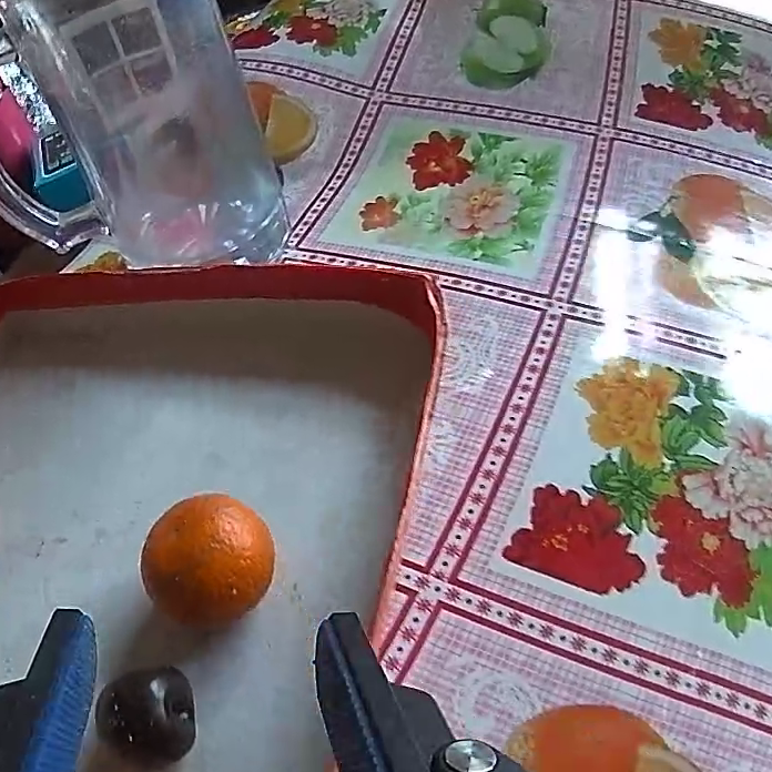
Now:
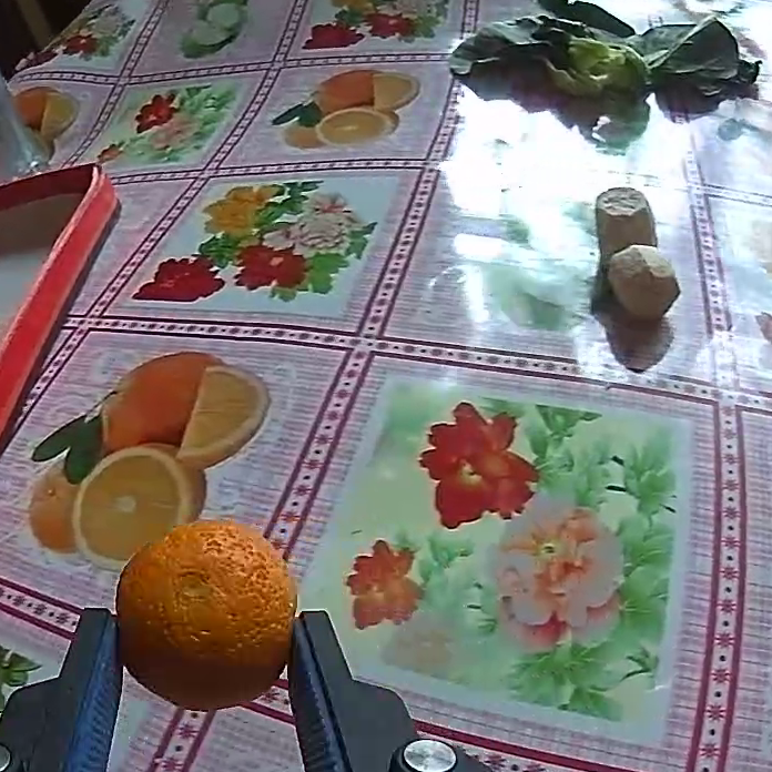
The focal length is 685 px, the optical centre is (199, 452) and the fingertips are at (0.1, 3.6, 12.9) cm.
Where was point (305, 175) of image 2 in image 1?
[707, 363]
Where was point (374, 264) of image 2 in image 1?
out of view
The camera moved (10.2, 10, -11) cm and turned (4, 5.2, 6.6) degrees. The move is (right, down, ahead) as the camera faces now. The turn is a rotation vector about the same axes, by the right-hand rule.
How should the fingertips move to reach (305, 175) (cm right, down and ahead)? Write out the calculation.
In image 1: (707, 363)
Lens distortion: too large to triangulate
Depth by eye: about 31.2 cm
Right of the camera: about 5.2 cm
Down from the camera: about -13.5 cm
From the fingertips = (right, down, depth) - fingertips = (5.2, -13.5, 31.2) - (0.1, 3.6, 12.9) = (5.1, -17.1, 18.3) cm
Would the fingertips close on that exact spot? no
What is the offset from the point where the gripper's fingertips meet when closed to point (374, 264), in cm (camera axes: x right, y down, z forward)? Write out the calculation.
In image 1: out of view, so can't triangulate
Depth by eye: about 25.2 cm
Right of the camera: about 6.8 cm
Down from the camera: about -7.3 cm
From the fingertips = (right, down, depth) - fingertips = (6.8, -7.3, 25.2) - (0.1, 3.6, 12.9) = (6.7, -10.9, 12.3) cm
Would the fingertips close on that exact spot? no
